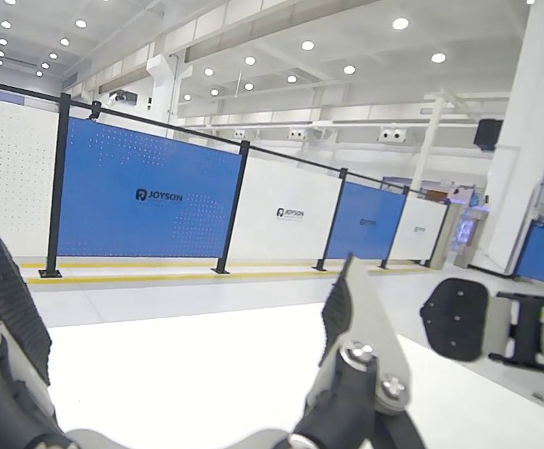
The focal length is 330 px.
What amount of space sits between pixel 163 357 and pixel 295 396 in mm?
198

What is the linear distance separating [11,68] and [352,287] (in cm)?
1046.0

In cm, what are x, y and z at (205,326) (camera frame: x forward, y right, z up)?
(58.3, -11.9, -18.9)

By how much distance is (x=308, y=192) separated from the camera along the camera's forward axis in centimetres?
346.3

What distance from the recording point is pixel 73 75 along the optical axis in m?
8.17

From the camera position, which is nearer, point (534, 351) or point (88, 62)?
point (534, 351)

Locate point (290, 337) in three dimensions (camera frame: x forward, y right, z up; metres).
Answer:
(0.638, 0.036, -0.217)

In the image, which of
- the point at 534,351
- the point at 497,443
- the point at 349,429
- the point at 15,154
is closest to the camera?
the point at 349,429

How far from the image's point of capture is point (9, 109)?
5.140ft

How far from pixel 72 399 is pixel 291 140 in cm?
870.9

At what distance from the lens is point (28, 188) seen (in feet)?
5.61

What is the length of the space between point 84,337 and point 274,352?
0.32 metres

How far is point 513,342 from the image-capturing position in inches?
11.26

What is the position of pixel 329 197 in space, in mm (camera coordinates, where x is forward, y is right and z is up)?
(3717, 588, 281)

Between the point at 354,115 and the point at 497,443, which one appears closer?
the point at 497,443

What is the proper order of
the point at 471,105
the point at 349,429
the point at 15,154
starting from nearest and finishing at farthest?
the point at 349,429
the point at 15,154
the point at 471,105

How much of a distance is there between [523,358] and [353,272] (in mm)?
221

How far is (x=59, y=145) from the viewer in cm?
175.7

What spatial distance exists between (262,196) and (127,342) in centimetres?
265.6

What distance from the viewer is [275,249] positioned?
3399 millimetres

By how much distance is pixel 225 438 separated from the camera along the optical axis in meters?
0.34

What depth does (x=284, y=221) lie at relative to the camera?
3366mm

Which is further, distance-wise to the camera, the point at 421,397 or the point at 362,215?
the point at 362,215
